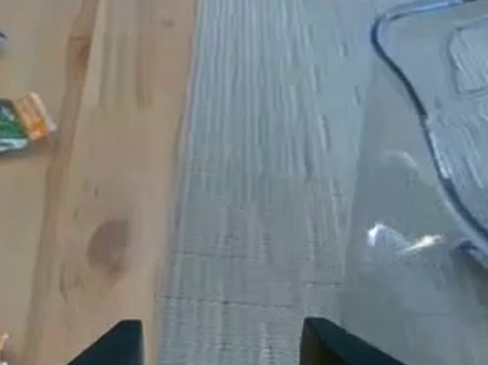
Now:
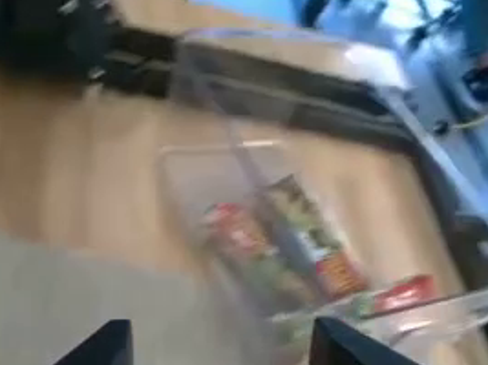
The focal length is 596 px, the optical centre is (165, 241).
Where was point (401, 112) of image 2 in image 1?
out of view
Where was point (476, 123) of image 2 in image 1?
out of view
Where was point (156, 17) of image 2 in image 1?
out of view
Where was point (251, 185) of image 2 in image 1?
out of view
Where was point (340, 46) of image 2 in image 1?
out of view
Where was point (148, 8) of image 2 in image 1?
out of view
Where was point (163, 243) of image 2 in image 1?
out of view
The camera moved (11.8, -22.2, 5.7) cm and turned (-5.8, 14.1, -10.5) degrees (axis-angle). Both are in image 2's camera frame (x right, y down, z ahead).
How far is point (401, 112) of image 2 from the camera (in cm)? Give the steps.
Match in image 1: out of view, so can't triangulate
Depth ≈ 57.0 cm
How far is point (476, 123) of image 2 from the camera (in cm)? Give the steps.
Match in image 1: out of view, so can't triangulate
Depth ≈ 242.1 cm
